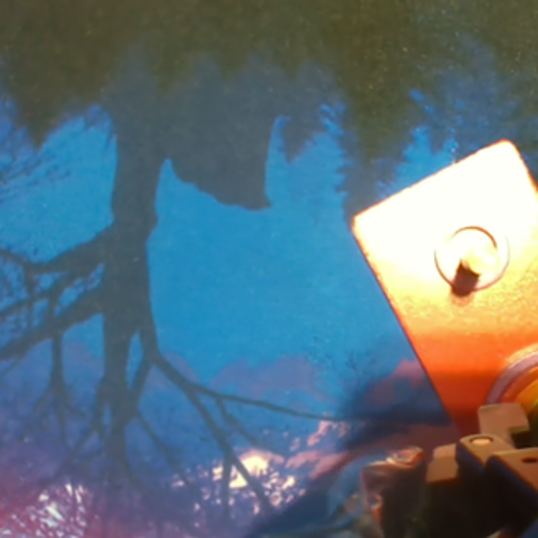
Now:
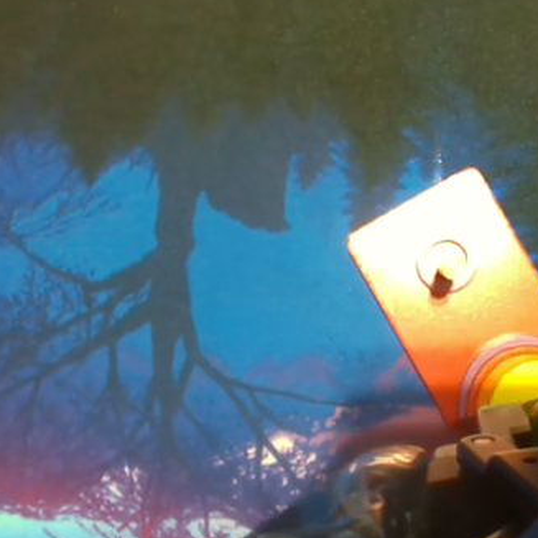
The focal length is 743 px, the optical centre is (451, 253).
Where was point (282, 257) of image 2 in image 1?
[260, 239]
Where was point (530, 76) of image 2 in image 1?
out of view
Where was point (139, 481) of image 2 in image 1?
[82, 501]
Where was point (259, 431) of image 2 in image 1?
[227, 448]
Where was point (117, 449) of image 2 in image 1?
[59, 463]
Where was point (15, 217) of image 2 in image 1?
out of view
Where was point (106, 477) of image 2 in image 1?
[44, 496]
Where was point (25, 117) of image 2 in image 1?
out of view
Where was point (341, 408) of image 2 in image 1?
[326, 423]
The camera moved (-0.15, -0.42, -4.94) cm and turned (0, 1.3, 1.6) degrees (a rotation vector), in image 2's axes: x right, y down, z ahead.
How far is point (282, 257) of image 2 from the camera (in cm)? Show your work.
In image 1: (260, 239)
Lens distortion: small
With the camera's turn undone = (260, 239) rotated by (0, -1.3, -1.6) degrees = (242, 245)
Disparity in x = 242 − 282 = -40 px
Pixels from centre = 242 − 451 = -209 px
Depth = (focal length × move right − pixels from centre × move ahead) / disparity = (743 × (-0.15) − (-209) × (-4.94)) / (-40) = (-111.45 − 1032.46) / (-40) = -1143.91 / (-40) = 28.6 cm
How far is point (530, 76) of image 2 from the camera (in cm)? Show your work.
In image 1: out of view, so can't triangulate
Estimated depth ≈ 30.2 cm
